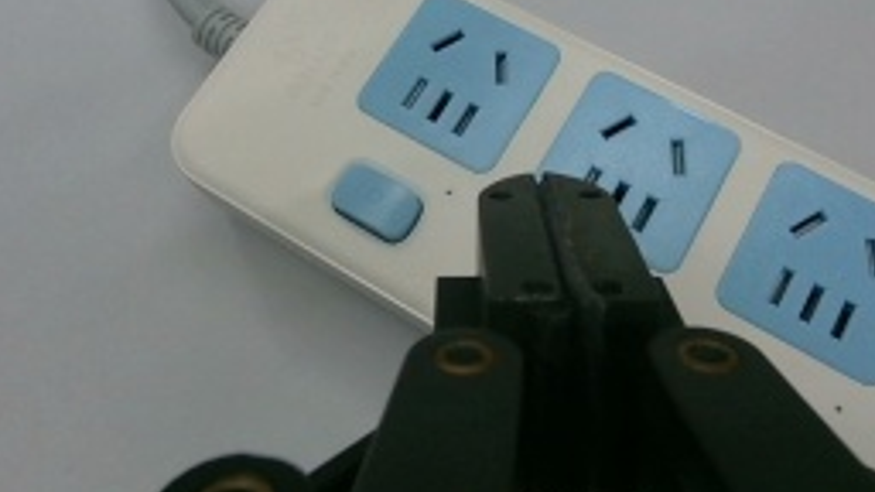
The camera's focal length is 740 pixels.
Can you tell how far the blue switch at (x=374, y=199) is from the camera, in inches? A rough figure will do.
6 in
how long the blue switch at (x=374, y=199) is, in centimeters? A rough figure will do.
2 cm
